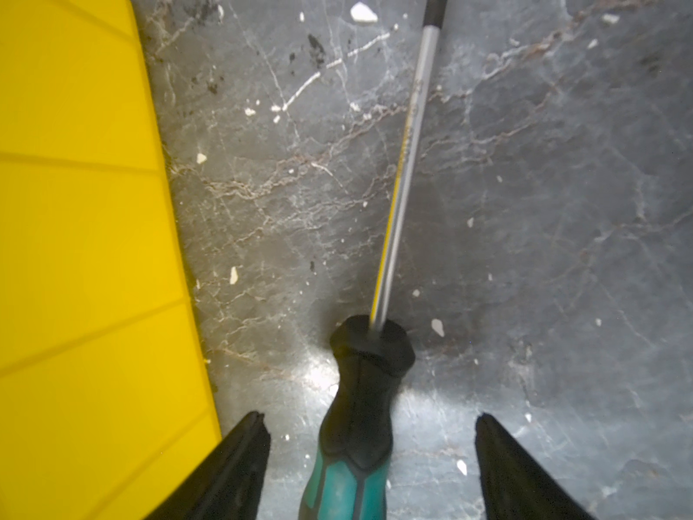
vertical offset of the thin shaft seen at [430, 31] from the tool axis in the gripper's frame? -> For the arm to point straight at the thin shaft seen at [430, 31], its up/down shift in the tool frame is 10.7 cm up.
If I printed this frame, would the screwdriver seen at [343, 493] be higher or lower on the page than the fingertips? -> The screwdriver seen at [343, 493] is lower in the frame.
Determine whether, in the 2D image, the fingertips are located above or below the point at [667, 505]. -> In the 2D image, the fingertips are above the point at [667, 505].
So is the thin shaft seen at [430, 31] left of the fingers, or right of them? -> In this image, the thin shaft seen at [430, 31] sits on the gripper's right.
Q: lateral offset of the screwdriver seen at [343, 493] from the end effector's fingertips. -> Taken left-right from the claw, the screwdriver seen at [343, 493] is located 1.2 cm left.
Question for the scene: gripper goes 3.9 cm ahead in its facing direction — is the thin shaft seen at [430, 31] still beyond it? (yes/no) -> yes
